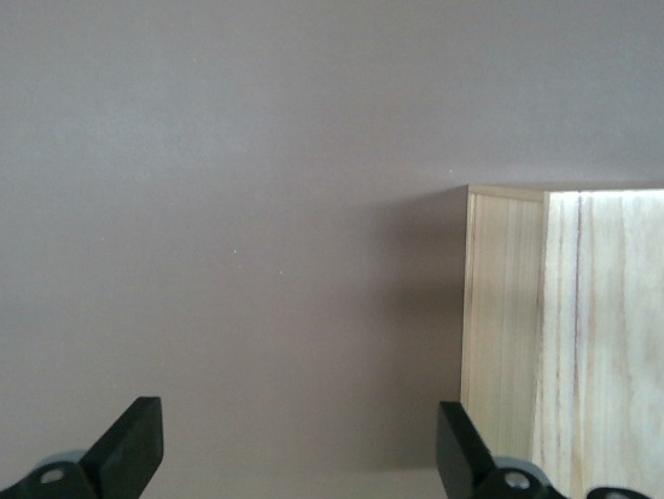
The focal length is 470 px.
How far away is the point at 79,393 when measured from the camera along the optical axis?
639 millimetres

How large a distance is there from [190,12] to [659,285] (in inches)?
23.41

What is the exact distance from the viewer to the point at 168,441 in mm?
656

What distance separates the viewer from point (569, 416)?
44.5cm

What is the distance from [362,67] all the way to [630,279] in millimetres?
386

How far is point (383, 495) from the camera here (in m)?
0.69

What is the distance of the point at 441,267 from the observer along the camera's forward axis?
2.089 ft

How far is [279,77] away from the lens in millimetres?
589

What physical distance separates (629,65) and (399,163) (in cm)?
32.7

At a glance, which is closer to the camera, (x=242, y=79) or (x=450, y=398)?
(x=242, y=79)

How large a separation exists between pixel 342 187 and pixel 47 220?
385 millimetres

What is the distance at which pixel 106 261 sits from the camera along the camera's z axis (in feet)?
2.01

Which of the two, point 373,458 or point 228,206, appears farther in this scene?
point 373,458

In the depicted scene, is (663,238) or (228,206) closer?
(663,238)

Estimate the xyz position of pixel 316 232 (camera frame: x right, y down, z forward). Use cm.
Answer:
(-2.0, -2.2, 62.1)

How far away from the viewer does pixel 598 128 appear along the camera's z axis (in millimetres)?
618

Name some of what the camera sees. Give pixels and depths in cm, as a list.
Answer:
- box (593, 343): 43.5 cm

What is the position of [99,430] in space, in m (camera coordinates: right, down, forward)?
(-0.326, 0.254, 0.649)
